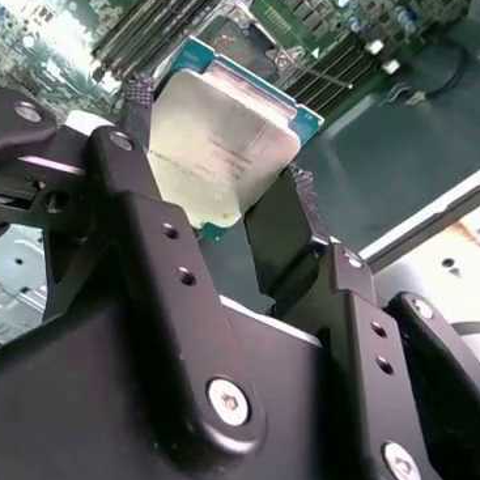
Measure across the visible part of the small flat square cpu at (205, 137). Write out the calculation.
True size ≈ 4.2 cm
Opposite edges: (152, 104), (273, 181)
Size in the image = sqrt((273 - 152)^2 + (181 - 104)^2) = 143 px
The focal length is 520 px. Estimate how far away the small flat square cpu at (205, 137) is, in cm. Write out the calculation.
Depth = focal length * true size / size in the image = 520 * 4.2 / 143 = 15.3 cm
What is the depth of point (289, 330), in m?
0.093
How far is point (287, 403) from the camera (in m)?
0.076
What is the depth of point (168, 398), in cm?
6.2
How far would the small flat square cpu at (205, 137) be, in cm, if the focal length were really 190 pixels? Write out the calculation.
Depth = focal length * true size / size in the image = 190 * 4.2 / 143 = 5.6 cm
